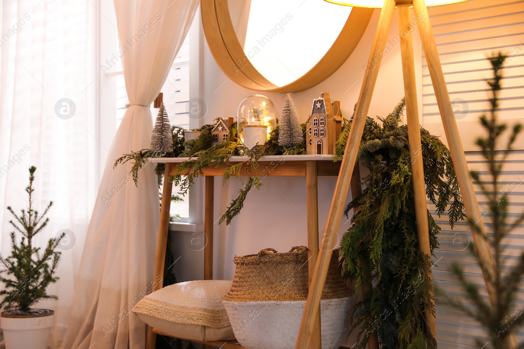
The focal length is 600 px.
Let me know whether the glass cloche @ (x=256, y=114) is farther from the camera than 10 ft. Nope
distance from camera to the woven pillow @ (x=189, y=310) (feet)? ~7 ft
Estimate the real-world distance between the green foliage draped over table @ (x=214, y=158) and the spot at (x=74, y=110). Report lengths in feet. ~4 ft
what is distance of the spot at (x=74, y=110) to the camera
Report lengths in feet. ~11 ft
